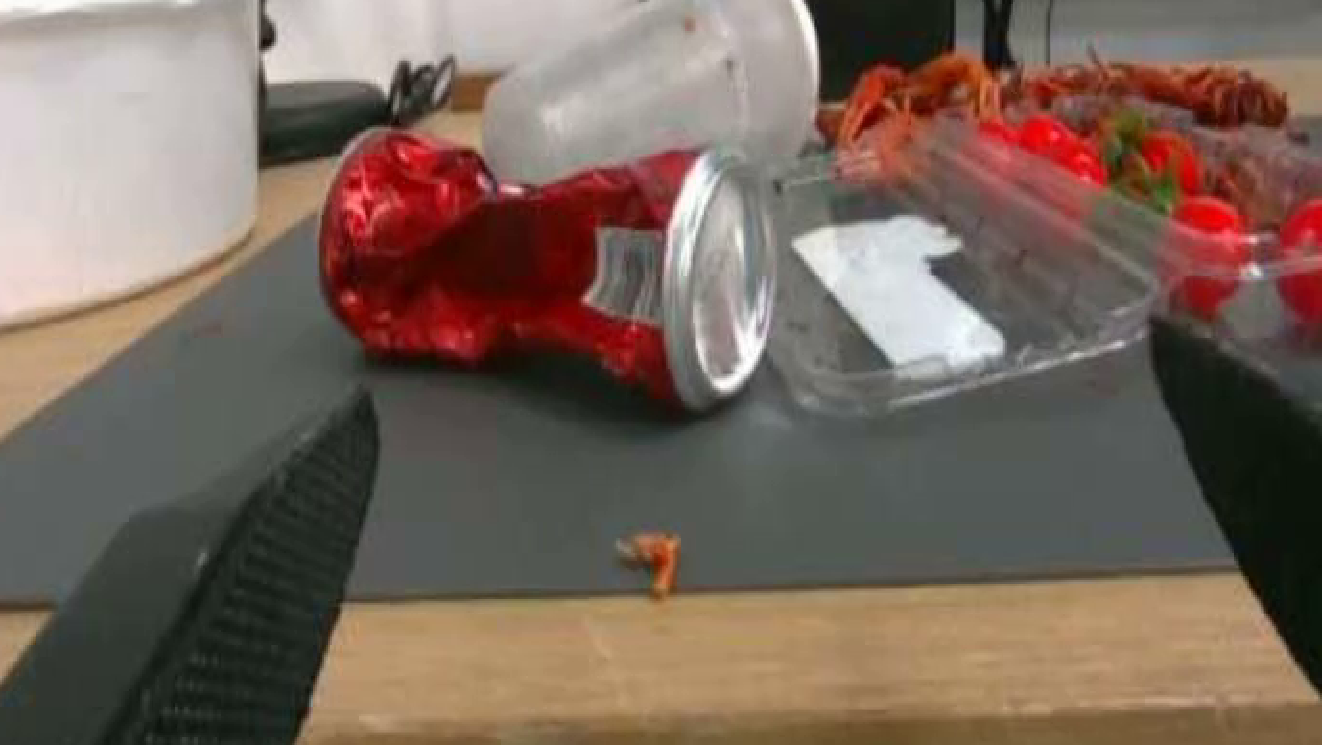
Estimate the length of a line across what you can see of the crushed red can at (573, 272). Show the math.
Physical size ≈ 14.0 cm
Edges: (319, 257), (773, 284)
Size in the image = √((773 − 319)² + (284 − 257)²) = 455 px
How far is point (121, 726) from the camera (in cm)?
7.1
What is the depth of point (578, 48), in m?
0.39
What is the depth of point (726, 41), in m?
0.41
